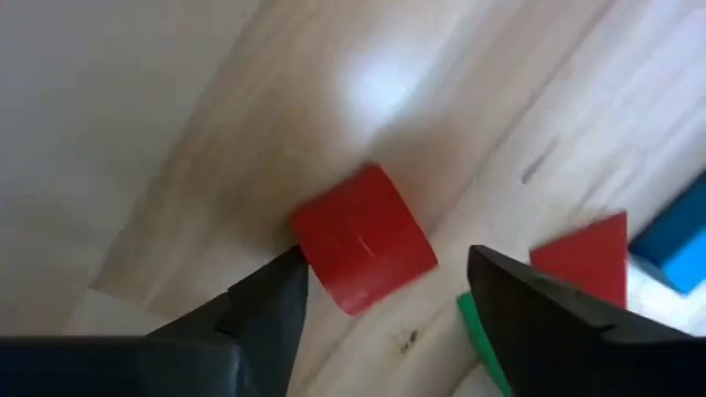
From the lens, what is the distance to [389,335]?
0.130 metres

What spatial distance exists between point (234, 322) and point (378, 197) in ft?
0.164

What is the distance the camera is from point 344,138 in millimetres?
101

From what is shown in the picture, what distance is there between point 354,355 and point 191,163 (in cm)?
8.6

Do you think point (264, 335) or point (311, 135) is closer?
point (264, 335)

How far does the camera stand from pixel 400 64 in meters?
0.097

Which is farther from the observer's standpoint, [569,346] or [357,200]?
[357,200]

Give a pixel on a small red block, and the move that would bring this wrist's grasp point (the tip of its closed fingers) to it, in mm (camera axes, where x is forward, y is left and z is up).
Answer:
(363,239), offset (-14, 9, 8)

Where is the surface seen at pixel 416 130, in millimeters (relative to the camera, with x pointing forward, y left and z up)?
(104, -17, 20)

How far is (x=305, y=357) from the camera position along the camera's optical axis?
0.126m

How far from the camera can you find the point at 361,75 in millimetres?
95

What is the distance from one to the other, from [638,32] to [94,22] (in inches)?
5.80

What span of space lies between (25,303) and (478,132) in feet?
0.454

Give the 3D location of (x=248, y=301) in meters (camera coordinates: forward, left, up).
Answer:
(0.071, 0.022, -0.020)

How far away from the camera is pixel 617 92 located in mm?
113

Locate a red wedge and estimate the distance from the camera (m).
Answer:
[581, 267], 0.122 m

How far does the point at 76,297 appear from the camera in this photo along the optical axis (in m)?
0.101

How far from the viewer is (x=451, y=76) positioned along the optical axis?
0.330ft

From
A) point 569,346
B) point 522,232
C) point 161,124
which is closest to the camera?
point 569,346
